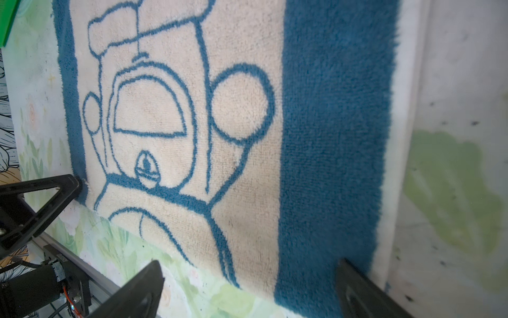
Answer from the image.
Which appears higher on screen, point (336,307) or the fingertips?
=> The fingertips.
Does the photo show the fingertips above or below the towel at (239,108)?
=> Below.
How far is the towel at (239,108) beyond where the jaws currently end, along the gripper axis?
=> 48 mm.
